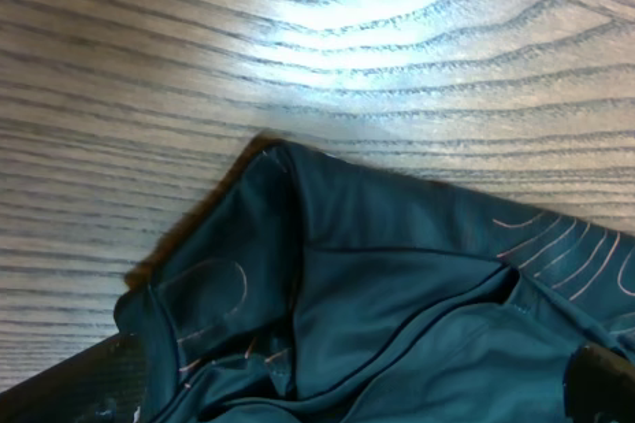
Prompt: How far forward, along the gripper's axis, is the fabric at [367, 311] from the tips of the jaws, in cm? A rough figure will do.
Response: approx. 8 cm

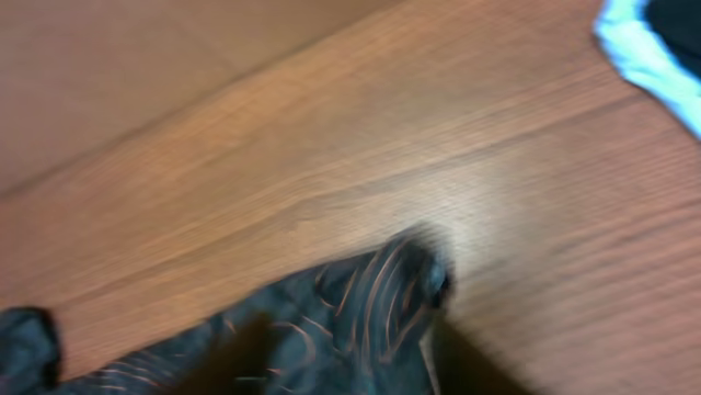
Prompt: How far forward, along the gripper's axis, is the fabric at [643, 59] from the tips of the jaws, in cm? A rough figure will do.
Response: approx. 21 cm

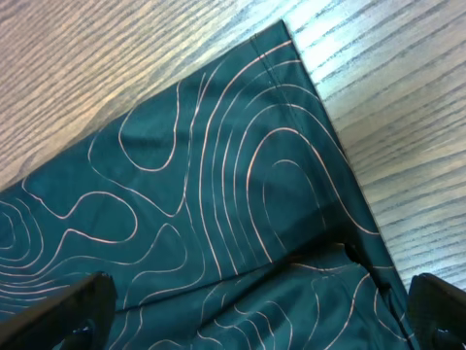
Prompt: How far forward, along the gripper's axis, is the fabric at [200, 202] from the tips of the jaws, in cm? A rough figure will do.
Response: approx. 11 cm

